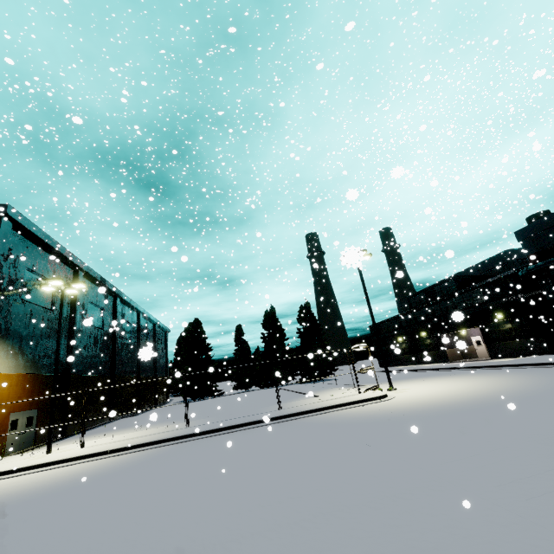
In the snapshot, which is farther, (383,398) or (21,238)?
(21,238)

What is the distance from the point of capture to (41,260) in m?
23.2

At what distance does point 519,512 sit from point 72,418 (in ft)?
101

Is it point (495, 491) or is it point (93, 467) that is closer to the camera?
point (495, 491)

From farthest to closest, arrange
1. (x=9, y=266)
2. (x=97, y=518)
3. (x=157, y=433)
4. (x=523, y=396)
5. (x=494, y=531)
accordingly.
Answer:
(x=9, y=266), (x=157, y=433), (x=523, y=396), (x=97, y=518), (x=494, y=531)

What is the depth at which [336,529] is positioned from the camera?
447 cm

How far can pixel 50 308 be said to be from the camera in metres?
23.9

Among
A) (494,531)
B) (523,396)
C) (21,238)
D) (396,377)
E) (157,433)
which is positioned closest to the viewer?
(494,531)

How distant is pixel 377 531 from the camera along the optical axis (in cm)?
422

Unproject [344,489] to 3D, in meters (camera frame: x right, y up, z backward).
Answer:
(1.40, -4.44, -5.79)

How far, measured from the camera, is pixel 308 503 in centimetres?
547

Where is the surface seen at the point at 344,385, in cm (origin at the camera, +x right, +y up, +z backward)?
(685, -1095, -2792)

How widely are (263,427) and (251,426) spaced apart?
2.38 feet

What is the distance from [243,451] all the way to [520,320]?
29042 millimetres

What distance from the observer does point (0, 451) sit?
17.3 metres

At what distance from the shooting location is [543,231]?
2377cm

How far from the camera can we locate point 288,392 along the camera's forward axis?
101 feet

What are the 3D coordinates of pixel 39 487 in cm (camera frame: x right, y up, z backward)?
(-845, -750, -985)

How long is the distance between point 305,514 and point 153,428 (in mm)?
16765

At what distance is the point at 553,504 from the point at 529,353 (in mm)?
28763

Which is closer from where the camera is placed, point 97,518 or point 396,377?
point 97,518

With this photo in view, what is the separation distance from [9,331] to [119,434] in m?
10.4

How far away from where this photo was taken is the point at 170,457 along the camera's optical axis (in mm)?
11039
